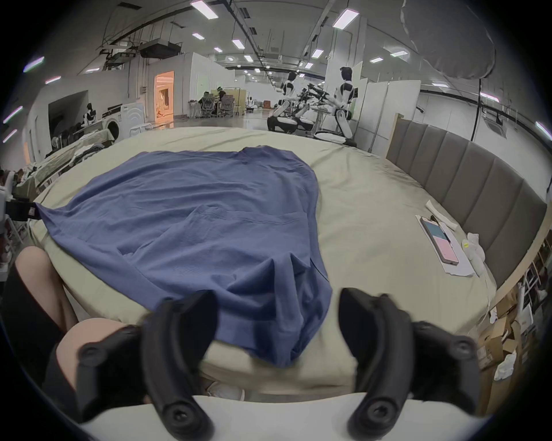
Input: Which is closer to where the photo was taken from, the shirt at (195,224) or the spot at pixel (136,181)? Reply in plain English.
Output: That would be the shirt at (195,224).
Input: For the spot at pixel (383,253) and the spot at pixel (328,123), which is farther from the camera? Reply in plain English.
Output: The farther one is the spot at pixel (328,123).
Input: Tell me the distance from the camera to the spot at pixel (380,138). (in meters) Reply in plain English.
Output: That's 2.537 m.
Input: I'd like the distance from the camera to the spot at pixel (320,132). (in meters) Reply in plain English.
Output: Its depth is about 2.465 m.
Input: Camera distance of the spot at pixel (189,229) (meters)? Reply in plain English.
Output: About 0.204 m from the camera.
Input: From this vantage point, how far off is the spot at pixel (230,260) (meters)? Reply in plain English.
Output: It's 0.176 m away.
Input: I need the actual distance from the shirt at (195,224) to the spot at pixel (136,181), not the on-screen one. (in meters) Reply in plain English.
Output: approx 0.254 m
